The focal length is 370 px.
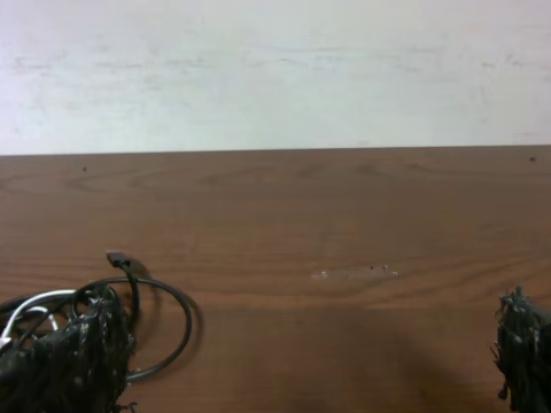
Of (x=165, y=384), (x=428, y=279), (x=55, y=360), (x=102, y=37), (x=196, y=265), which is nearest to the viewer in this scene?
(x=55, y=360)

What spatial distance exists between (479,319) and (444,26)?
0.418 metres

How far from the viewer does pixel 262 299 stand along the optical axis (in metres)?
0.335

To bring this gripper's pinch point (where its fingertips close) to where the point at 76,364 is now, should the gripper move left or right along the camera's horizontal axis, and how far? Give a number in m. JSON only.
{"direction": "left", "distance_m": 0.050}

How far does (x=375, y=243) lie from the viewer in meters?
0.386

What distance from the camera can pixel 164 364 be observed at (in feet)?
0.931

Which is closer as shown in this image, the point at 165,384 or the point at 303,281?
the point at 165,384

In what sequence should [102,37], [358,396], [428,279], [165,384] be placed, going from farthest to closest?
[102,37]
[428,279]
[165,384]
[358,396]

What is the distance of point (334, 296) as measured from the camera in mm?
330

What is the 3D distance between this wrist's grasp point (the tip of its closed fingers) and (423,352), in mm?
218

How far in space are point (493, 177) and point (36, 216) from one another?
60.7 cm

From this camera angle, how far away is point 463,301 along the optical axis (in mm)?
308

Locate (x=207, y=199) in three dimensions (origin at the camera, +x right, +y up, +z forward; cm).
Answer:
(-8.9, 1.0, 50.0)

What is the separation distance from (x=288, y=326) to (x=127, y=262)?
0.182 meters

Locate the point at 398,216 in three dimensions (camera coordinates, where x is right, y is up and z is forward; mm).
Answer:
(145, -11, 426)

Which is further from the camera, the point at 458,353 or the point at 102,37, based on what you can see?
the point at 102,37

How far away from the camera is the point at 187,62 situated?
0.557 m

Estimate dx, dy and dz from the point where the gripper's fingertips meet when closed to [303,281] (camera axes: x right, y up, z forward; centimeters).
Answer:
(1.9, -3.6, 25.5)

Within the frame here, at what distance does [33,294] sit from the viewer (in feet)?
1.221

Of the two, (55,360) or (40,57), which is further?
(40,57)

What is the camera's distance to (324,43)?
20.88 inches

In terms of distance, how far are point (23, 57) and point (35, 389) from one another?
646mm

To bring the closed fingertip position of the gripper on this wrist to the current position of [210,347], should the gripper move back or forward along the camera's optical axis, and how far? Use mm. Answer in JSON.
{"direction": "forward", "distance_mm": 204}

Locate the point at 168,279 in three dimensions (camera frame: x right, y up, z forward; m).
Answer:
(-0.104, -0.071, 0.373)

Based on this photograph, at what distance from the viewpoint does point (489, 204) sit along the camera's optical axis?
1.416 ft

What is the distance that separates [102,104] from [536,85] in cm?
67.2
